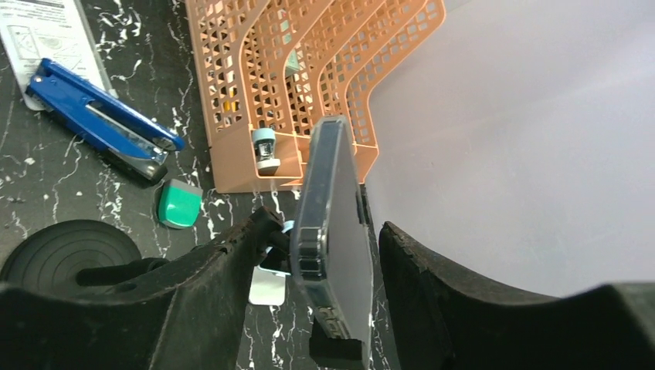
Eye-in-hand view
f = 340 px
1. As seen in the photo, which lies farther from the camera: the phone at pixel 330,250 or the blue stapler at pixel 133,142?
The blue stapler
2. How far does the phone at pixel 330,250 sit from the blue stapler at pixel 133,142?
34.2 cm
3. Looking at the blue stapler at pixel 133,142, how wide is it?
5.3 cm
